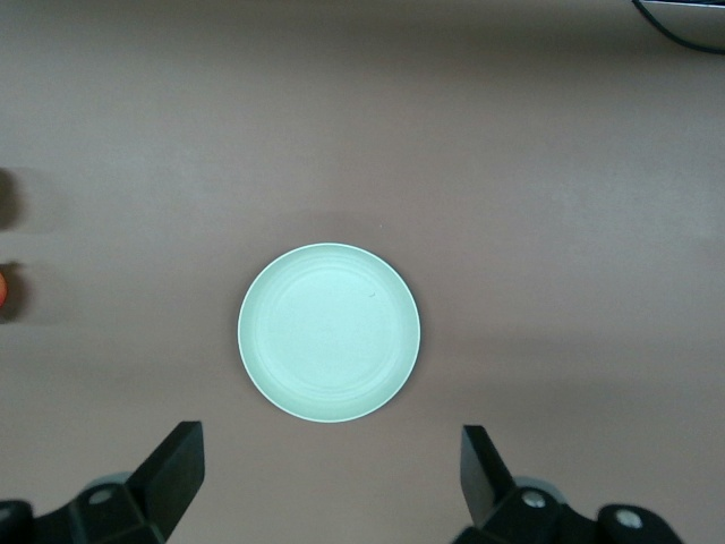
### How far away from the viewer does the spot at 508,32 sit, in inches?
Approximately 21.4 in.

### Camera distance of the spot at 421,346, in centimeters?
It's 57.0 cm away.

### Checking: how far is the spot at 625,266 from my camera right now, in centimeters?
The spot at 625,266 sits about 56.6 cm away.

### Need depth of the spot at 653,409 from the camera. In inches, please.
About 22.8 in.

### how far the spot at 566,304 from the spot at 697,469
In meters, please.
Best guess: 0.290 m.

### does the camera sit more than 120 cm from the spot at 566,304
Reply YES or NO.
NO

